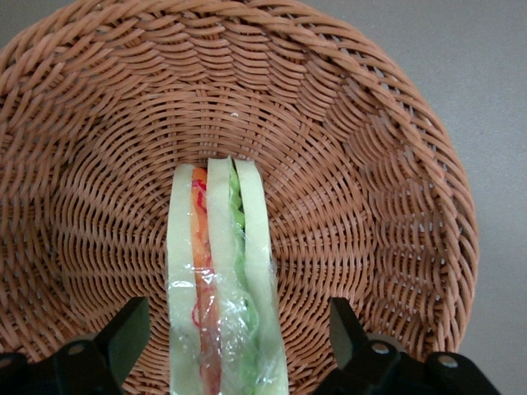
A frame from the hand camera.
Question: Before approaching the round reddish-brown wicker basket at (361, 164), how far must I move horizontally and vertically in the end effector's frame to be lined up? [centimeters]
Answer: It's 6.8 centimeters to the right and 6.9 centimeters up.

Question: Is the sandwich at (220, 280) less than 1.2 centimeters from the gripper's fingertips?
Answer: Nope.

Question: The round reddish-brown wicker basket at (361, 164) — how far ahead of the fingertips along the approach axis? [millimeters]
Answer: Around 32 millimeters to go.

